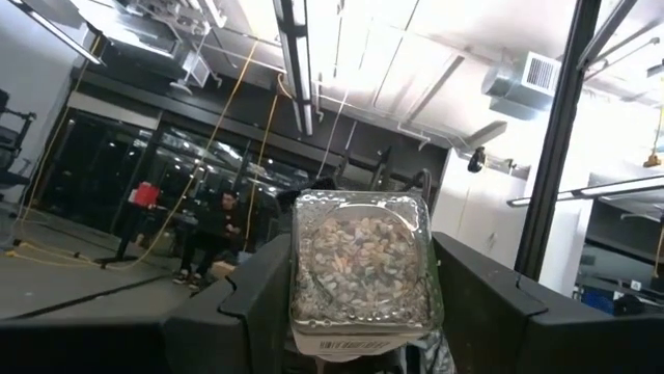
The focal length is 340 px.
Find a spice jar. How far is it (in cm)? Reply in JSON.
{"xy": [365, 294], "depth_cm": 9.0}
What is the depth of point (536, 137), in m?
3.62
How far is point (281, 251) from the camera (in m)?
0.09
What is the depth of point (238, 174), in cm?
465.6
